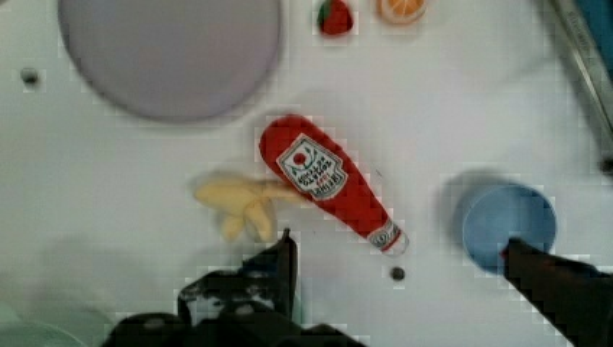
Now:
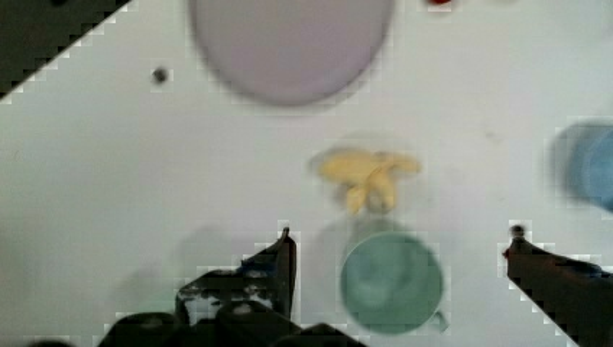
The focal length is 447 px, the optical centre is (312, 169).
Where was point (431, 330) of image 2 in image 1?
hidden
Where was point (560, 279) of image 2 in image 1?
on the gripper
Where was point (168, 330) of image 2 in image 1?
on the gripper
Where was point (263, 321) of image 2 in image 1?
on the gripper
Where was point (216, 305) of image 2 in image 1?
on the gripper
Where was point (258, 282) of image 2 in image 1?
on the gripper
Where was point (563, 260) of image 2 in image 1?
on the gripper
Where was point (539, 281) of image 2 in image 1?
on the gripper
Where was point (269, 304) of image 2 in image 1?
on the gripper
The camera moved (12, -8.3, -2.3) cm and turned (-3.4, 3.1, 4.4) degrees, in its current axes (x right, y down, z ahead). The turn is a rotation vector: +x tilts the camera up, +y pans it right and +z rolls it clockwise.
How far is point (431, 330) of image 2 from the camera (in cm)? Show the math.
Same point in image 1: hidden, so can't triangulate
Estimated depth ≈ 55.5 cm
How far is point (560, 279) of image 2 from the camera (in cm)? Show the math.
Same point in image 1: it moves with the camera, so can't triangulate
Estimated depth ≈ 13.8 cm
